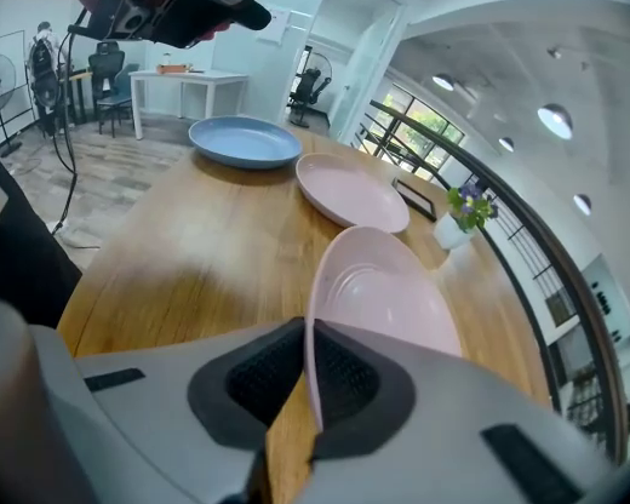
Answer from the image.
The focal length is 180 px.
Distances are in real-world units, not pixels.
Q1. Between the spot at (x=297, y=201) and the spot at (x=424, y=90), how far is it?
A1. About 233.2 inches.

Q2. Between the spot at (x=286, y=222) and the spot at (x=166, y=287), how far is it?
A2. About 6.9 inches.

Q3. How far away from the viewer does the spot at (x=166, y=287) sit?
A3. About 5.9 inches.

